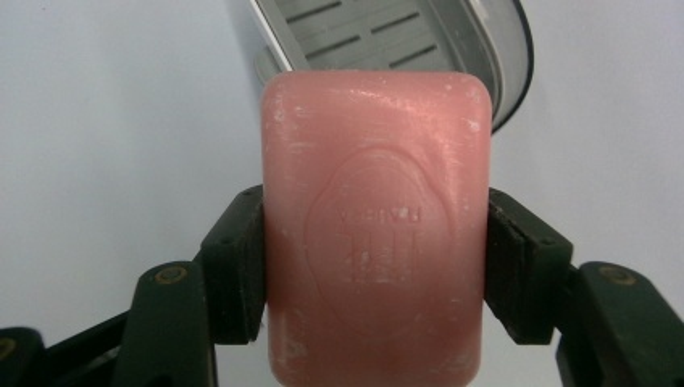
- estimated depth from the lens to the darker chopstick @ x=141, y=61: No darker chopstick in view.
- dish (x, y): x=404, y=37
